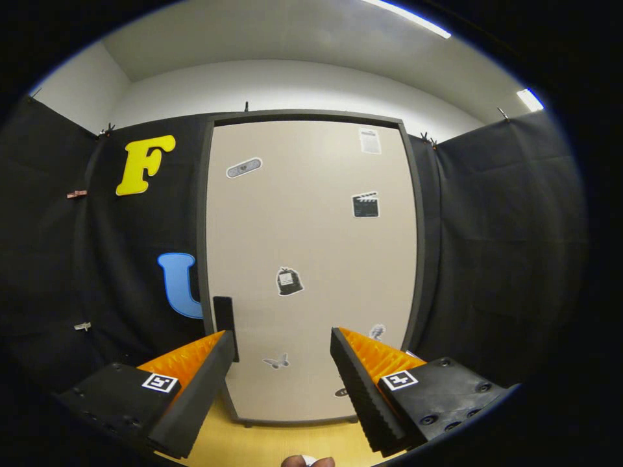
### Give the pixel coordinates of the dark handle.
x=224, y=318

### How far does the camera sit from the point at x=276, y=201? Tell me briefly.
Somewhere near 31.3 centimeters.

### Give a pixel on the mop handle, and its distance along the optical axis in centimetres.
This photo doesn't show any mop handle.

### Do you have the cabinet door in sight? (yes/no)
yes

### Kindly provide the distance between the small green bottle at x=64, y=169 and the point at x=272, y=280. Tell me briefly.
There isn't a small green bottle in this view.

